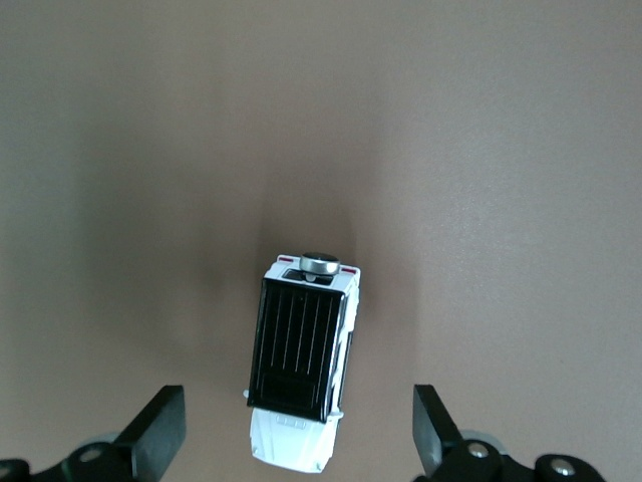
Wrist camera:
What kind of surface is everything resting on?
It is a plain, smooth, greyish-beige surface.

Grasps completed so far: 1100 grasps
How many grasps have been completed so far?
1100 grasps have been completed so far.

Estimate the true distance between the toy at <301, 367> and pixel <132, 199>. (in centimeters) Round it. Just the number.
15

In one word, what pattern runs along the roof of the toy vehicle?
Stripes

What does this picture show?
A white toy vehicle with a black roof sits on a plain surface, with two dark gripper fingers at the bottom of the view.

